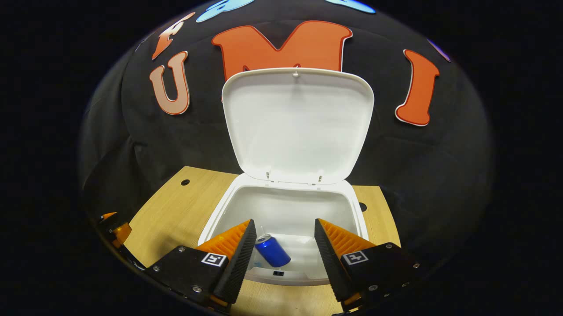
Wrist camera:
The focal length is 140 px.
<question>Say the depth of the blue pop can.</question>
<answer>The depth is 0.238m.</answer>
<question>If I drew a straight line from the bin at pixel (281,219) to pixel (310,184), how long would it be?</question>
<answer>Just about 0.140m.</answer>
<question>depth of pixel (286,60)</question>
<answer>About 0.237m from the camera.</answer>
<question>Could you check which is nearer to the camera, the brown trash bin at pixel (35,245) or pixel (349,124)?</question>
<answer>I'd need a view that shows the brown trash bin, and this one doesn't.</answer>
